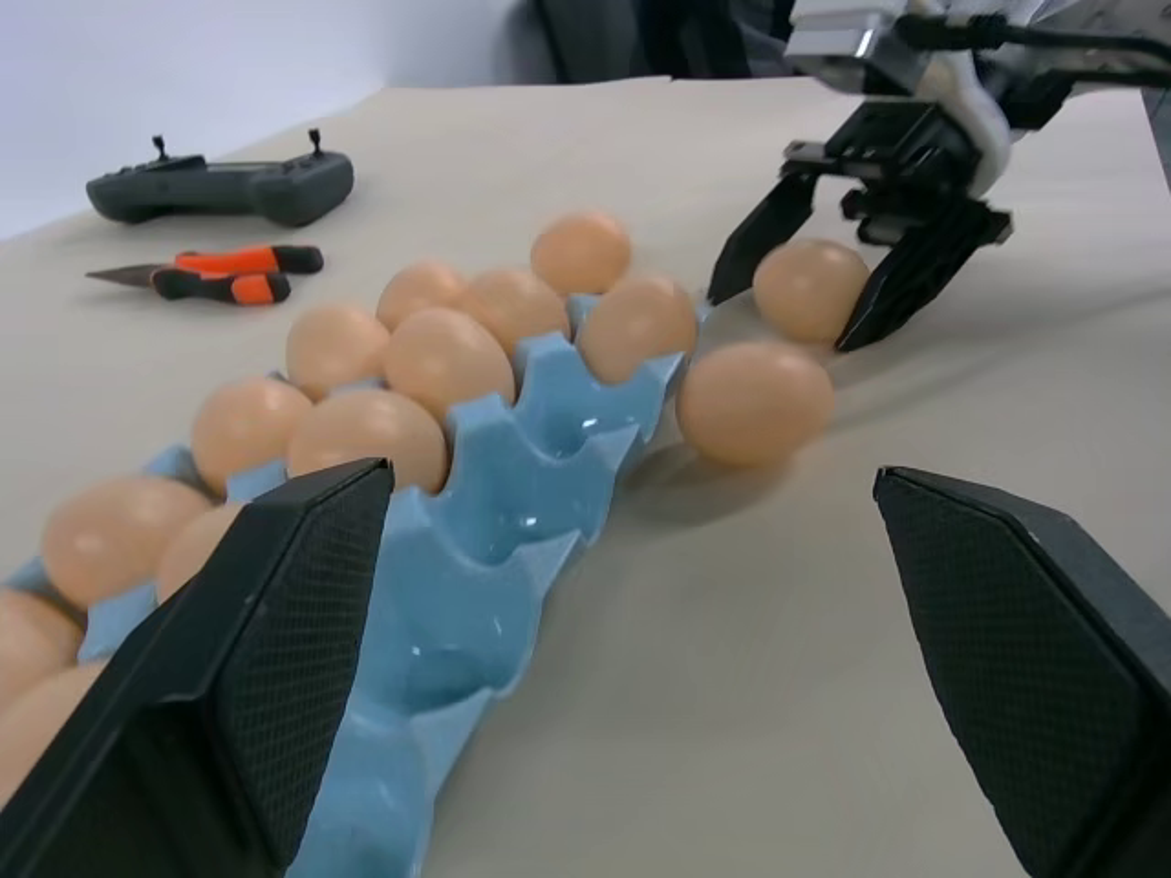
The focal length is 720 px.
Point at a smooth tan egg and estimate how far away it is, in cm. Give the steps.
Position in the image: (754, 401)
Edges: (677, 404), (833, 404)
Size in pixels = 833 - 677 = 156 px
True size ≈ 5.1 cm
Depth = focal length · true size / size in pixels = 720 · 5.1 / 156 = 23.5 cm
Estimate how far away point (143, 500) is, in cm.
21.2
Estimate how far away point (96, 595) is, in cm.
20.4
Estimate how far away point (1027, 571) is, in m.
0.07
